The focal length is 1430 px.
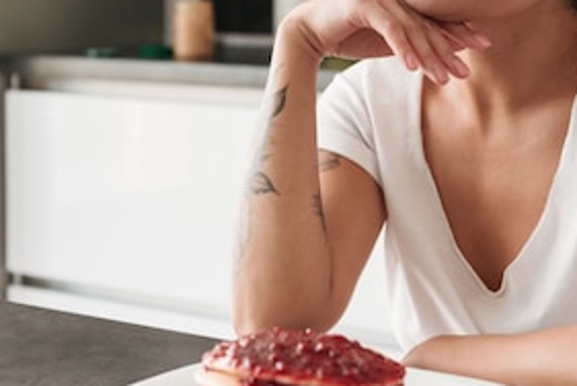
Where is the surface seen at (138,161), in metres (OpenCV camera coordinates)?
(-0.31, -0.07, 2.97)

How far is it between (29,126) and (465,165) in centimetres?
183

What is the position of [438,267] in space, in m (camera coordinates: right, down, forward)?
(0.15, 0.08, 1.45)

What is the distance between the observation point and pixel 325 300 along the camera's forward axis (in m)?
1.42

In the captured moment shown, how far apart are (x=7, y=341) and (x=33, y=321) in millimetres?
67

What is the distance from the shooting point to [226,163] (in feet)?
9.27

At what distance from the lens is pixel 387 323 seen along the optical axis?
2.62 metres

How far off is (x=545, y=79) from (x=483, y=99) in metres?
0.07

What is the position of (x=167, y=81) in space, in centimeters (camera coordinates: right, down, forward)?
(-25, -23, 293)

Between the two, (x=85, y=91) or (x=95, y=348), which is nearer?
(x=95, y=348)

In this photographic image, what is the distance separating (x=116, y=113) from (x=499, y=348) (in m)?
1.95

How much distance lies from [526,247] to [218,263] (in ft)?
5.03

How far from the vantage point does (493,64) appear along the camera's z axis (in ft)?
4.94

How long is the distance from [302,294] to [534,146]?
0.94 feet

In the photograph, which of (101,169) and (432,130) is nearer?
(432,130)

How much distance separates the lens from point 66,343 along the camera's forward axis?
45.1 inches

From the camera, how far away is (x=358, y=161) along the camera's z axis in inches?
59.2

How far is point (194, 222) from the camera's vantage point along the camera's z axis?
2.91 metres

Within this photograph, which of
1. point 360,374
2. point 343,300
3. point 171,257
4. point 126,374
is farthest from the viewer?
point 171,257

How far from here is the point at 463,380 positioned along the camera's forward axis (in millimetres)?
1013

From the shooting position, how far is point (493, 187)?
4.79ft

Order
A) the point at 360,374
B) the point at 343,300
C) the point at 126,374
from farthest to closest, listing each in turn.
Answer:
the point at 343,300 > the point at 126,374 > the point at 360,374
